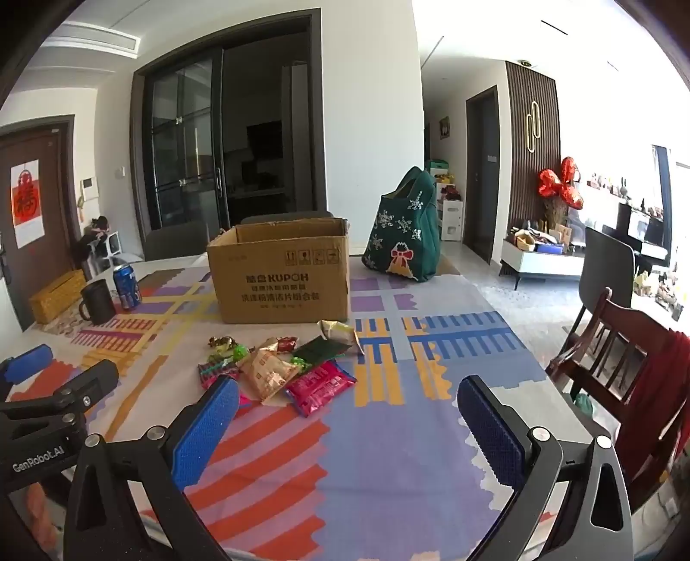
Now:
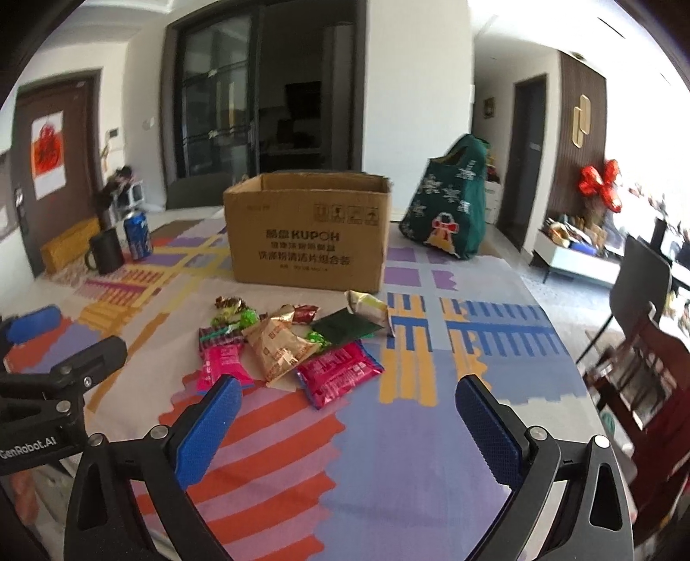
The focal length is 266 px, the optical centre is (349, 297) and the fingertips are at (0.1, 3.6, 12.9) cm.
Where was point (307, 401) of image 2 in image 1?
[297, 412]
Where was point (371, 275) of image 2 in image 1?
[338, 305]
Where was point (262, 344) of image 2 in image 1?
[254, 371]
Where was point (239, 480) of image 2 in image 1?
[248, 480]
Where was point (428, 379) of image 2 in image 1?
[395, 384]
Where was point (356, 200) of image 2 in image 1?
[319, 244]
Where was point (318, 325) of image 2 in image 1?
[298, 352]
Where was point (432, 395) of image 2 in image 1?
[399, 396]
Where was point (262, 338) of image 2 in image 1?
[254, 366]
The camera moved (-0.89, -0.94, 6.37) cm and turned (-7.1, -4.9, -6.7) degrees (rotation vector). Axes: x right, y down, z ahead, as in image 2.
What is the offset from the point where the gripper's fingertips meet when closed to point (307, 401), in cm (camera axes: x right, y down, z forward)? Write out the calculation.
Same point in image 1: (297, 412)
Lens distortion: too large to triangulate
Estimated depth ≈ 23.9 cm
Right of the camera ≈ -4.0 cm
Down from the camera ≈ 10.0 cm
From the fingertips = (right, down, depth) − fingertips = (-4.0, 10.0, 23.9) − (0.1, 3.6, 12.9) = (-4.1, 6.4, 11.0) cm
Between the fingers? no
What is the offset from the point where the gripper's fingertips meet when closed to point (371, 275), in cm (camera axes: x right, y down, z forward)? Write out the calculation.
Same point in image 1: (338, 305)
Lens distortion: small
Without the rotation = (338, 305) rotated by (7.1, 4.9, 6.7) degrees = (362, 272)
Shift in x = 362 − 371 = -9 px, too small to triangulate
Estimated depth ≈ 37.3 cm
Right of the camera = (x − centre x) × depth ÷ focal length = (371 − 349) × 37.3 ÷ 266 = 3.1 cm
Down from the camera = (y − centre y) × depth ÷ focal length = (275 − 297) × 37.3 ÷ 266 = -3.1 cm
From the fingertips = (right, down, depth) − fingertips = (3.1, -3.1, 37.3) − (0.1, 3.6, 12.9) = (3.0, -6.7, 24.4) cm
Between the fingers? no
